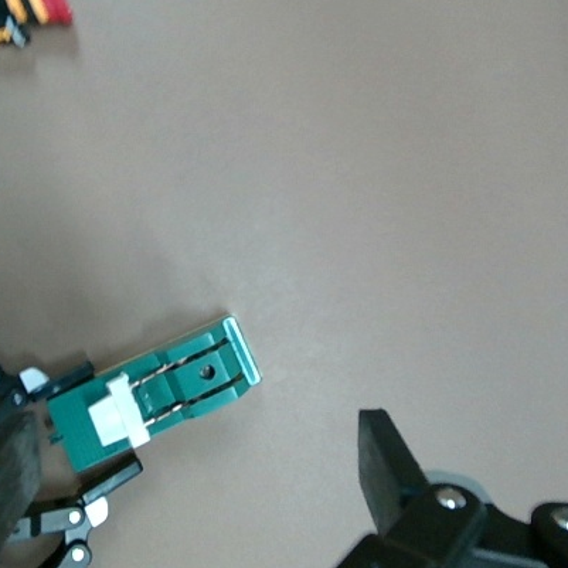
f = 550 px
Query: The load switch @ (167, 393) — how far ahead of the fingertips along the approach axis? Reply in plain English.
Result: The axial distance from the jaws to the load switch @ (167, 393) is 14.7cm.
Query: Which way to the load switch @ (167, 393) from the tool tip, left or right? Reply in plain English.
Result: The load switch @ (167, 393) lies to the gripper's left.
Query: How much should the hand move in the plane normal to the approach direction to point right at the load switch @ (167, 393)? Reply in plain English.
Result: To center the load switch @ (167, 393) on the tool axis, the gripper moves 2.6cm to the left and 5.0cm down.
